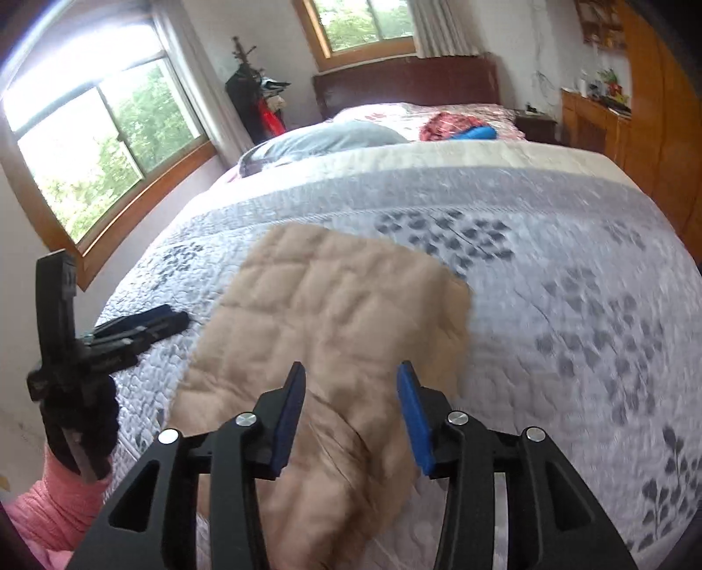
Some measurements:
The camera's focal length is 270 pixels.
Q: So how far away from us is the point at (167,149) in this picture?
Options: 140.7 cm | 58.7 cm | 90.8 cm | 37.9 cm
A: 140.7 cm
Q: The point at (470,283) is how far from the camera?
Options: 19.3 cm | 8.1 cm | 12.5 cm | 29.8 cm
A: 29.8 cm
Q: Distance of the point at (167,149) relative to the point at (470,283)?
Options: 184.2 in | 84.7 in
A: 84.7 in
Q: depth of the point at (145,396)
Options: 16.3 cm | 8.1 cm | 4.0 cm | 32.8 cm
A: 32.8 cm
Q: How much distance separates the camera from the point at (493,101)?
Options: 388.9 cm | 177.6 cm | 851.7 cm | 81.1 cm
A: 177.6 cm
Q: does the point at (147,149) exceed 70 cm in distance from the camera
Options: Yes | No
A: Yes
